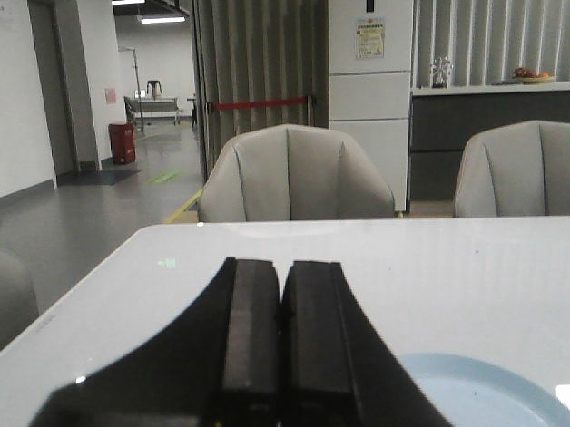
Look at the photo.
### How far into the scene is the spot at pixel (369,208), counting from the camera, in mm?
1107 millimetres

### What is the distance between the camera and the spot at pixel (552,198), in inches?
41.9 inches

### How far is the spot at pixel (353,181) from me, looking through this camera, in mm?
1134 millimetres

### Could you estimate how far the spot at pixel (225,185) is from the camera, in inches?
43.6 inches

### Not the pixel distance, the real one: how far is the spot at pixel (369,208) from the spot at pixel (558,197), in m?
0.438 metres

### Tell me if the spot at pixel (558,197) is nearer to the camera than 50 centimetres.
nope

